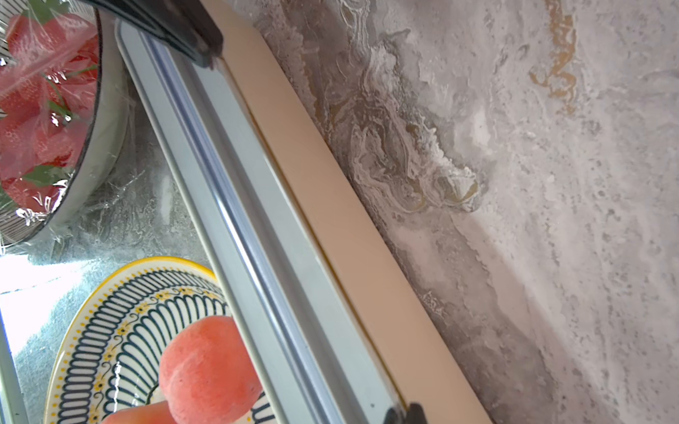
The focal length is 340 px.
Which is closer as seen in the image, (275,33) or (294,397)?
(294,397)

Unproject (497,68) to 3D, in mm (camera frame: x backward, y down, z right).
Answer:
(-160, -65, 77)

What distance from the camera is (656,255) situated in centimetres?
11.7

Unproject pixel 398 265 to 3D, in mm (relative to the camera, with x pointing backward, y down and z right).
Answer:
(-175, 26, 32)

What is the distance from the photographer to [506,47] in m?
0.159

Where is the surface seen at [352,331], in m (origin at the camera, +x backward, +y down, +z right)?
(-0.116, 0.038, 0.005)

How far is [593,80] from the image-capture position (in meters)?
0.137

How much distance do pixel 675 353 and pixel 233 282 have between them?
0.174 metres

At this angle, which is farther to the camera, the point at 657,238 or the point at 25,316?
the point at 25,316

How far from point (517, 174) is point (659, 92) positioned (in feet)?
0.206

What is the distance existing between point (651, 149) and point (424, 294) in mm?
115

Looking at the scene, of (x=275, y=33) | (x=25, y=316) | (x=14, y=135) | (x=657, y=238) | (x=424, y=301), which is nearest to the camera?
(x=657, y=238)

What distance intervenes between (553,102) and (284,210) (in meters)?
0.127

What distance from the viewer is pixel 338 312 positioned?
119mm

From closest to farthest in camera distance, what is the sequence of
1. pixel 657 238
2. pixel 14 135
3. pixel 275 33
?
pixel 657 238
pixel 275 33
pixel 14 135

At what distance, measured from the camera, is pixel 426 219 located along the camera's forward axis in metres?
0.170

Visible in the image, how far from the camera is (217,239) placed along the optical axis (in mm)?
149

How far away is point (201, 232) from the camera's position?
0.151m

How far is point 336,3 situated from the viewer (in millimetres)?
216

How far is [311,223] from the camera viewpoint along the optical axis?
137 millimetres

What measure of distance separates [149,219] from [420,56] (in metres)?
0.222

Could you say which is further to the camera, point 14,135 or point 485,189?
point 14,135
